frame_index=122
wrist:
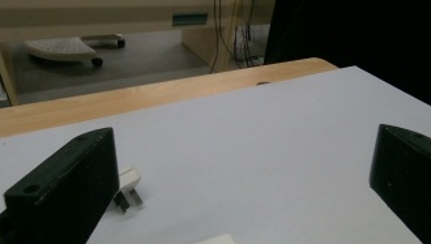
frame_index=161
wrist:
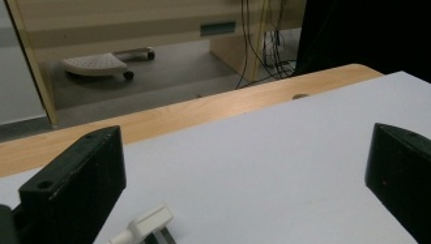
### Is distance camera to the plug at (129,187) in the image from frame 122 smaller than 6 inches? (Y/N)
N

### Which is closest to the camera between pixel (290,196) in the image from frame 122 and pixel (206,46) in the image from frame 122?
Pixel (290,196) in the image from frame 122 is closer.

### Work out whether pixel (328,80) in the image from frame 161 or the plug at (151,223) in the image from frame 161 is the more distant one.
My answer is pixel (328,80) in the image from frame 161.

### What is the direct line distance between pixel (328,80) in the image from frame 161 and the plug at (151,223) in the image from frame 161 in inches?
Around 18.8 inches, point to point.

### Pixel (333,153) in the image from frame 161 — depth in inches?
The depth is 14.5 inches.

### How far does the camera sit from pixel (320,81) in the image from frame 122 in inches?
It's roughly 22.2 inches from the lens.

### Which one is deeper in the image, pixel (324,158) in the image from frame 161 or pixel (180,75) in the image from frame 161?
Pixel (180,75) in the image from frame 161 is farther.

